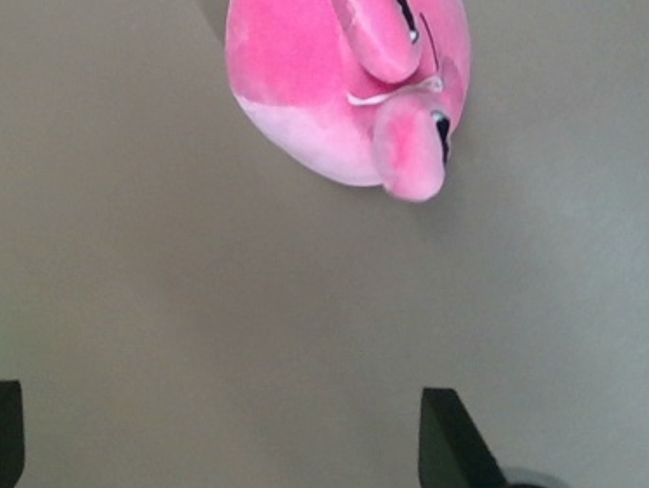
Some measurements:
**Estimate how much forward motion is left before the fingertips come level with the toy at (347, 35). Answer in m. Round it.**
About 0.15 meters.

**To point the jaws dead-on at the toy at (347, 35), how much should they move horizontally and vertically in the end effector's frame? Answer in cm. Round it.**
5 centimeters to the right; 11 centimeters up.

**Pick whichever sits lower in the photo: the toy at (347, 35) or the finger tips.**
The finger tips.

